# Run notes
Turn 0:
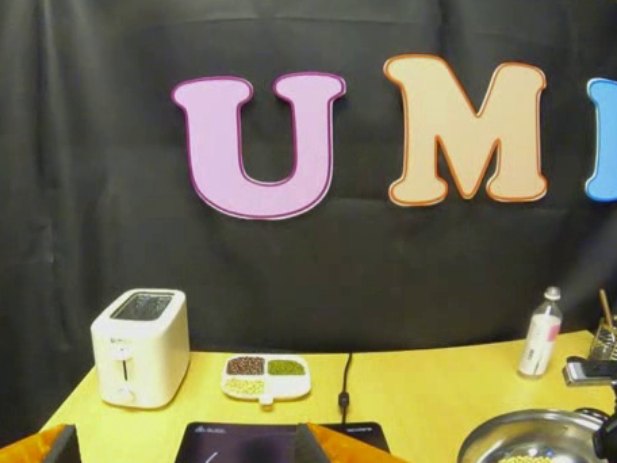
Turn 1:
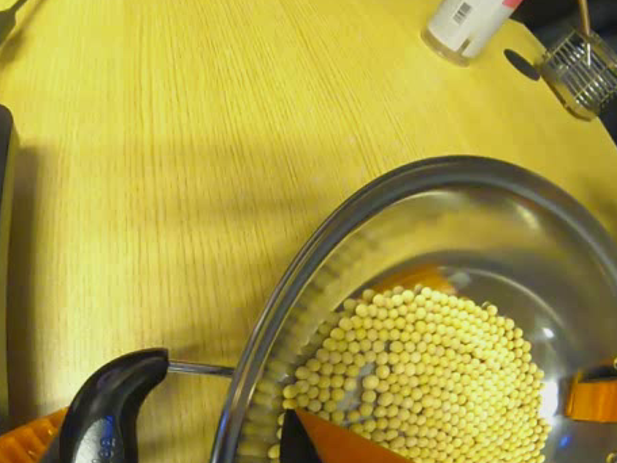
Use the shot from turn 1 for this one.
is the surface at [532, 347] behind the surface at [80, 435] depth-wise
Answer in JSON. {"answer": true}
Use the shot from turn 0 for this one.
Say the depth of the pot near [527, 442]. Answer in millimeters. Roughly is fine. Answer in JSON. {"answer_mm": 479}
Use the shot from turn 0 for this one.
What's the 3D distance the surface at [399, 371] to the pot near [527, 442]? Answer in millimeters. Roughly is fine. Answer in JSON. {"answer_mm": 343}
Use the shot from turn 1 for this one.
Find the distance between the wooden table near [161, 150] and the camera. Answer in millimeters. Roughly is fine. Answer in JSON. {"answer_mm": 217}
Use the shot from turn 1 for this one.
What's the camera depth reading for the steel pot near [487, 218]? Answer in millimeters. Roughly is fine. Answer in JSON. {"answer_mm": 196}
